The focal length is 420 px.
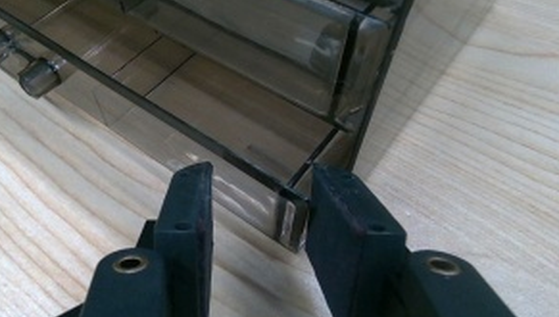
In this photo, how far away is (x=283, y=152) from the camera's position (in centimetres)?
14.3

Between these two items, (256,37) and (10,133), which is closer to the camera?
(256,37)

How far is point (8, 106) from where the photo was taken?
0.15 m

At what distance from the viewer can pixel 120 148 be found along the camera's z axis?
0.465 ft

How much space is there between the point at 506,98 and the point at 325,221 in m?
0.11

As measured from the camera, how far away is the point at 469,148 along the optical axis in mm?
149

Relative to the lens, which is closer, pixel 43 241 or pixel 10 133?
pixel 43 241

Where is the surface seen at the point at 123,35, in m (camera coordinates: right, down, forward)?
(-0.066, -0.052, 0.172)

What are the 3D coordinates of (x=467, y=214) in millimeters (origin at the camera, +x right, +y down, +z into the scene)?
(57, 17, 135)

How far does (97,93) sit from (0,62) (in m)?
0.05

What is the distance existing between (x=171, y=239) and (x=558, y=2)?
200 millimetres

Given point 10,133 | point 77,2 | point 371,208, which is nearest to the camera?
point 371,208

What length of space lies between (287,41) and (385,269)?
0.05 metres

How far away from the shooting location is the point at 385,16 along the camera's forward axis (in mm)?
74

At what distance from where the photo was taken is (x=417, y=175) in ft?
0.46

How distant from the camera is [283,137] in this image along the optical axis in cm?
14.6

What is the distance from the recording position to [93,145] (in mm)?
142

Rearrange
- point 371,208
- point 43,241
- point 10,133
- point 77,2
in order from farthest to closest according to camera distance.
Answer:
point 77,2 → point 10,133 → point 43,241 → point 371,208

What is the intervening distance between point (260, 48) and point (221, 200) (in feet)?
0.14

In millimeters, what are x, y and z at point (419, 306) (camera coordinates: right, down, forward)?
(21, 22, 65)

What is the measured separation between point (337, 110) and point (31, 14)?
158mm

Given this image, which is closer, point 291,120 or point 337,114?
point 337,114

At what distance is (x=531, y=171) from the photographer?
145 mm
